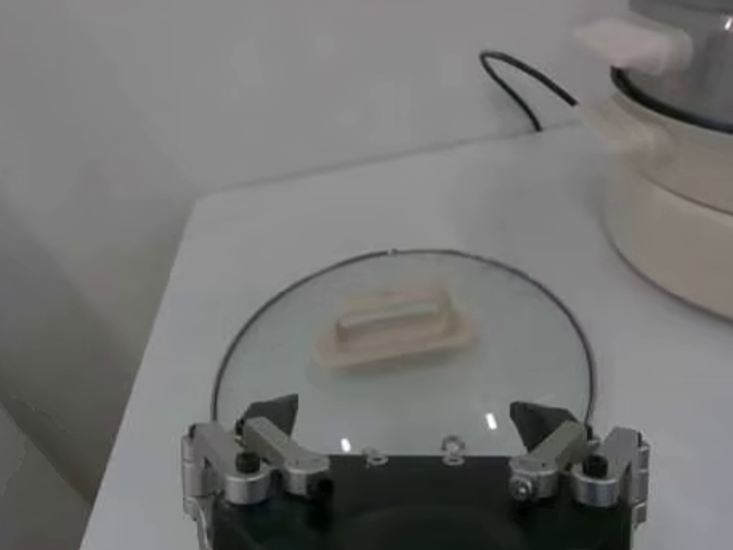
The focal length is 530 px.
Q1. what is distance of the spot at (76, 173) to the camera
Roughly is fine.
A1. 64 cm

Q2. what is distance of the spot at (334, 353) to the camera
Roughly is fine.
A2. 38 cm

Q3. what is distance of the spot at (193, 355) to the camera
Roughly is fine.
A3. 45 cm

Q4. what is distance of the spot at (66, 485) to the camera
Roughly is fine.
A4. 76 cm

